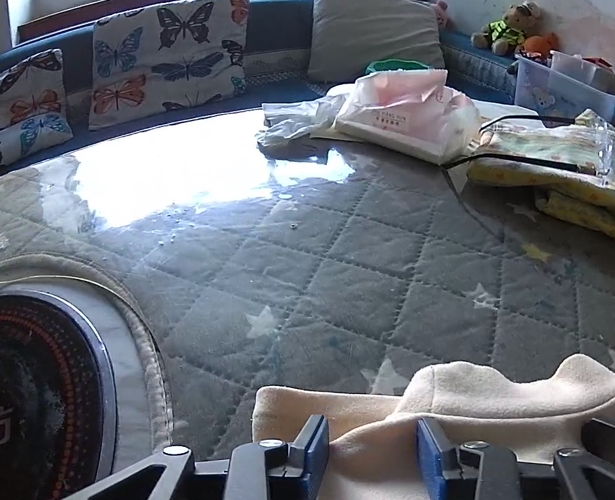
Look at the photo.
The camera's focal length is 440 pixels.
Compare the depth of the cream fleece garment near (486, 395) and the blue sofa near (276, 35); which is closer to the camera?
cream fleece garment
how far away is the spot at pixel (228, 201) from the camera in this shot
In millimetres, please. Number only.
328
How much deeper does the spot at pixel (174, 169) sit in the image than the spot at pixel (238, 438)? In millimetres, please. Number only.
204
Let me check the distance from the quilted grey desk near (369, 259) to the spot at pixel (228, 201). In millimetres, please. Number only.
122
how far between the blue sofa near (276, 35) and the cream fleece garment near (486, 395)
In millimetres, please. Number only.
1820
